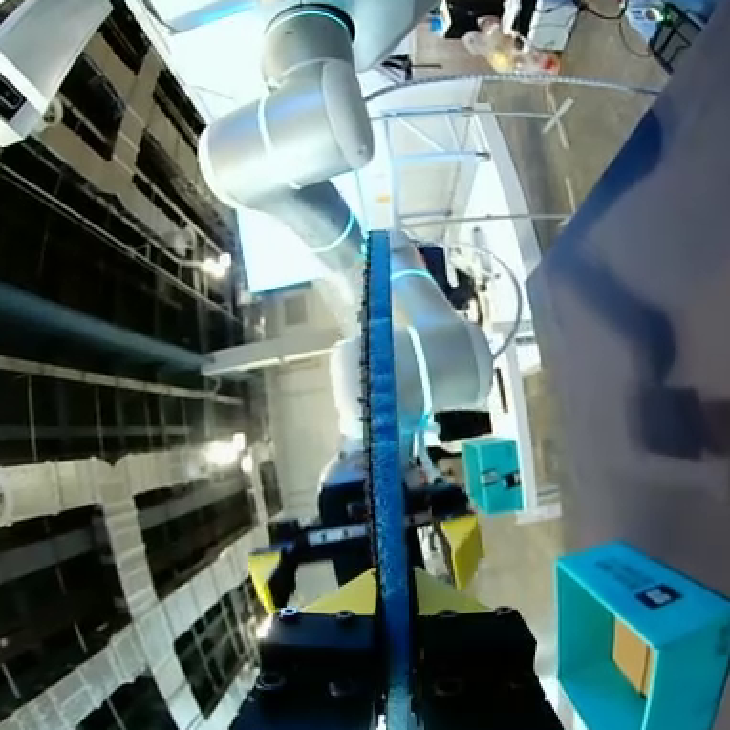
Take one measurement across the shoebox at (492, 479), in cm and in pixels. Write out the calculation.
Actual span ≈ 29.8 cm
Endpoints: (487, 439), (497, 513)
Span in pixels = √((497 − 487)² + (513 − 439)²) = 75 px
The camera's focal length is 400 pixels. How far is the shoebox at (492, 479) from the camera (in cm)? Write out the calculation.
Depth = focal length × actual span / span in pixels = 400 × 29.8 / 75 = 158.9 cm
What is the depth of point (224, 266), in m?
7.832
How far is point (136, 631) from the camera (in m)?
4.585
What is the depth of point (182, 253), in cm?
655.0
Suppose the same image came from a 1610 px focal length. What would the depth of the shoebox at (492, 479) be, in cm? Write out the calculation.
Depth = focal length × actual span / span in pixels = 1610 × 29.8 / 75 = 639.7 cm
